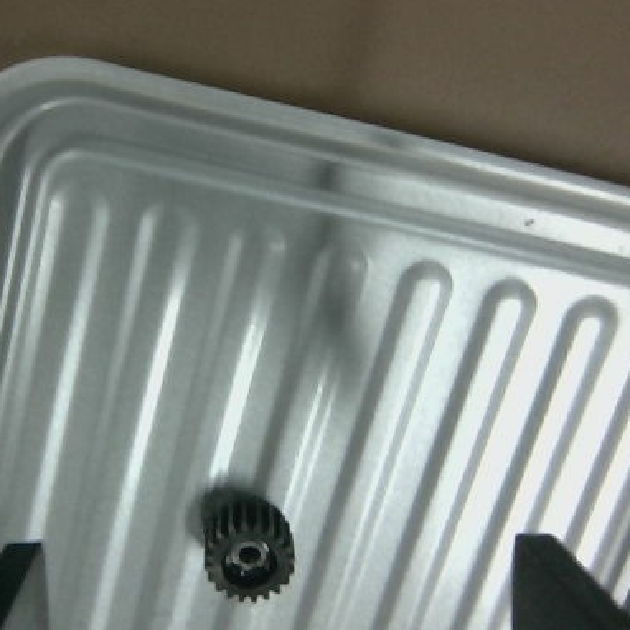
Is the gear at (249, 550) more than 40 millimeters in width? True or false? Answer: False.
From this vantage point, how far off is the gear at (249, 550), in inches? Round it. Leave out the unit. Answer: 7
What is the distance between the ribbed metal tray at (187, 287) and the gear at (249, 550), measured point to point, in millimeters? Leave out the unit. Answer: 65
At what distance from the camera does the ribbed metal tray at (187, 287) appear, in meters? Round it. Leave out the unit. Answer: 0.17
